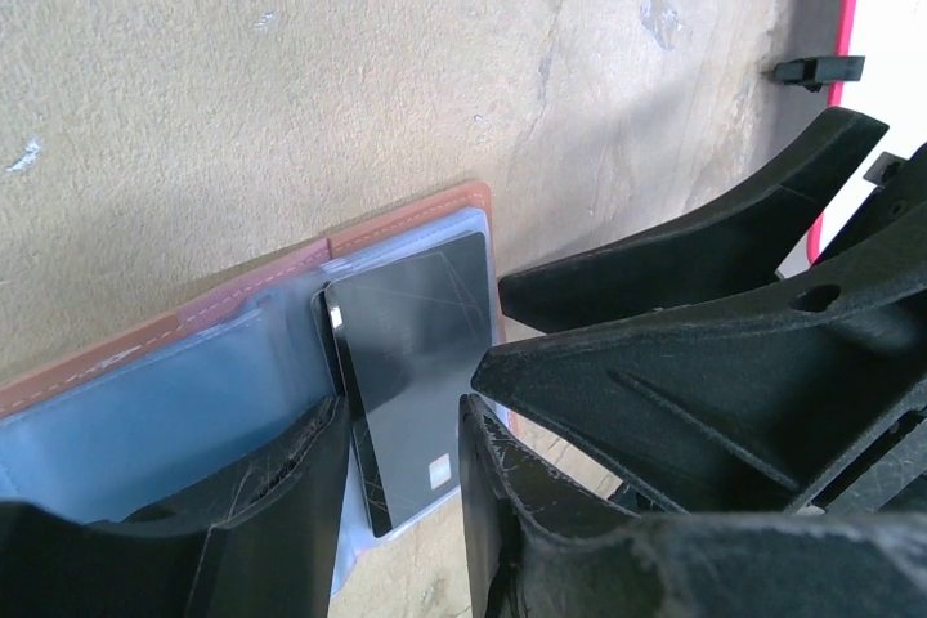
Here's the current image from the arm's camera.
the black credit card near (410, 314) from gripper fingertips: 3 centimeters.
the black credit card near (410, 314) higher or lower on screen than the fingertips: Higher.
